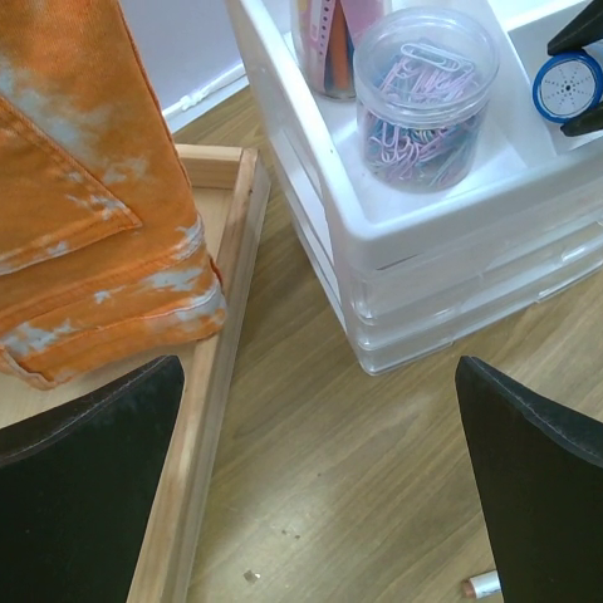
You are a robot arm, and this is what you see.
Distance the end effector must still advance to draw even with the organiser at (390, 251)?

About 0.077 metres, forward only.

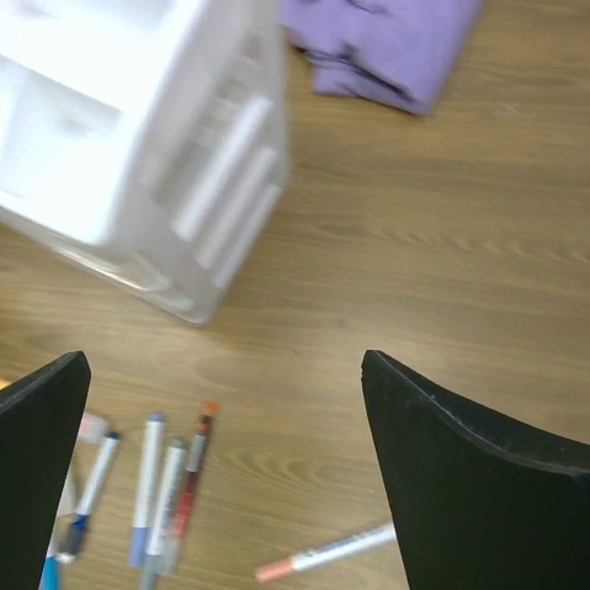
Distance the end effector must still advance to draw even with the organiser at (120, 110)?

About 0.111 metres, forward only.

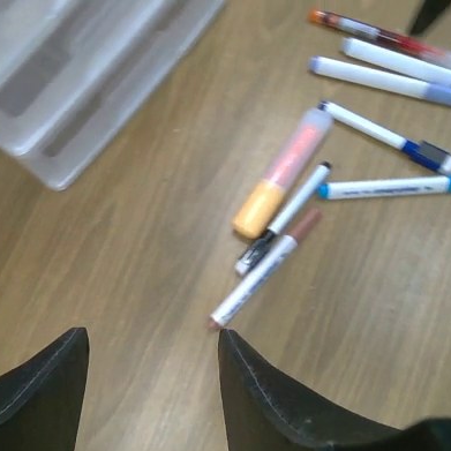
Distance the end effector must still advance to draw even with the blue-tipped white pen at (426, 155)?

About 0.209 metres, forward only.

